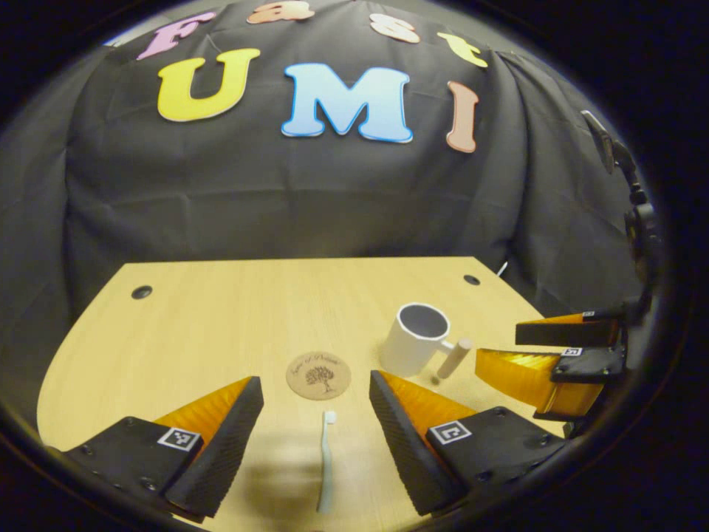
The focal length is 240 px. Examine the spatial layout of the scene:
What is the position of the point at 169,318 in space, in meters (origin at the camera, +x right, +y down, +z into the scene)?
(-0.385, 0.128, 0.376)

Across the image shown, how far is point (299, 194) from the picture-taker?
68.5cm

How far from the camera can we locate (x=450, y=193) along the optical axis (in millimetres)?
781

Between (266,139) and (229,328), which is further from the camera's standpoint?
(266,139)

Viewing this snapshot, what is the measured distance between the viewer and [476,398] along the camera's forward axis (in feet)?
1.04

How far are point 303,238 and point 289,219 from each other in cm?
8.7

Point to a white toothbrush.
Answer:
[326,462]

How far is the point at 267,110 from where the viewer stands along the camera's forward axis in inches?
20.68

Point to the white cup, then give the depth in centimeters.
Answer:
(414, 339), 31.3 centimeters

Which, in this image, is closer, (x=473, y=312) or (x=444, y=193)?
(x=473, y=312)

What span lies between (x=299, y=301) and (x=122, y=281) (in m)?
0.55

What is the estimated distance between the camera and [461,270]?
0.78 meters

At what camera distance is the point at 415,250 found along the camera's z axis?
0.88 metres

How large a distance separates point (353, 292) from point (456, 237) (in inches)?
21.84

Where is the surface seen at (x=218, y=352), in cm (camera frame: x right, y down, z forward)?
(-22.8, 17.2, 33.2)

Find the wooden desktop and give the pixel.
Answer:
(222, 318)

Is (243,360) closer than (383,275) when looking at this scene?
Yes

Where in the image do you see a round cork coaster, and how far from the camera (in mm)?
(318,375), 333 mm

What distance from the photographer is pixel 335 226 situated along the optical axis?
76.3 cm

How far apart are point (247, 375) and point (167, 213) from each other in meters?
0.68

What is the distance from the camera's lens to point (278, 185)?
0.65 meters
